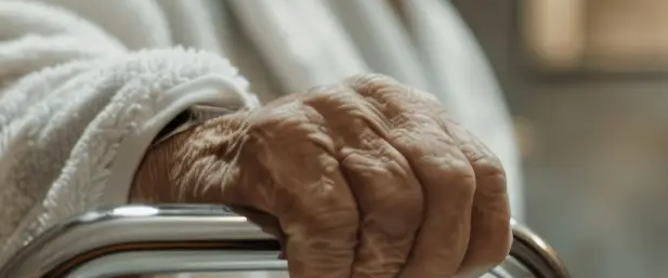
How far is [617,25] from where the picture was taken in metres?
1.46

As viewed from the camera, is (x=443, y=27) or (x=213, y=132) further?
(x=443, y=27)

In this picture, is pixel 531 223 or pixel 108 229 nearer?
pixel 108 229

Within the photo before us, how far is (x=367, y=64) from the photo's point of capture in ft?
2.48

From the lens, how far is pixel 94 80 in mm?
484

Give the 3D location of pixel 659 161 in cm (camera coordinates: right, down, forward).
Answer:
(36, 3, 135)

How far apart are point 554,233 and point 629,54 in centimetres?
23

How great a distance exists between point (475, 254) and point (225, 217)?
0.08 metres

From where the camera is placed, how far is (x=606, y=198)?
139 centimetres

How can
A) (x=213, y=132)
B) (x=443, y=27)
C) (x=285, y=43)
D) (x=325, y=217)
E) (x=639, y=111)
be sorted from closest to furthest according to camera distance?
(x=325, y=217), (x=213, y=132), (x=285, y=43), (x=443, y=27), (x=639, y=111)

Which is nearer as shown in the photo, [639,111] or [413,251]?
[413,251]

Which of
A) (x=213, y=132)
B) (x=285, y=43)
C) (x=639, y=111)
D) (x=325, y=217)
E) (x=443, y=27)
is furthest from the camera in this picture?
(x=639, y=111)

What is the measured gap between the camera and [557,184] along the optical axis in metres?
1.42

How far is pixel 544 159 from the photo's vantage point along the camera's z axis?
1.42 metres

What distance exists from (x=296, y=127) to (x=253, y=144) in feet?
0.06

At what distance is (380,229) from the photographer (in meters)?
0.36

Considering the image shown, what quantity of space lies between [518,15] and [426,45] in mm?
618

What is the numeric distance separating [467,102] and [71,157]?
16.4 inches

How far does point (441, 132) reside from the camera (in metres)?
0.39

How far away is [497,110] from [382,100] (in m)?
0.49

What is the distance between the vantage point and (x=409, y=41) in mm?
836

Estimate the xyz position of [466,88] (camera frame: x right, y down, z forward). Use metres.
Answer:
(0.09, -0.04, 0.85)

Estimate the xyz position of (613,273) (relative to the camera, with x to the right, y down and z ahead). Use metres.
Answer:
(0.32, 0.15, 1.39)
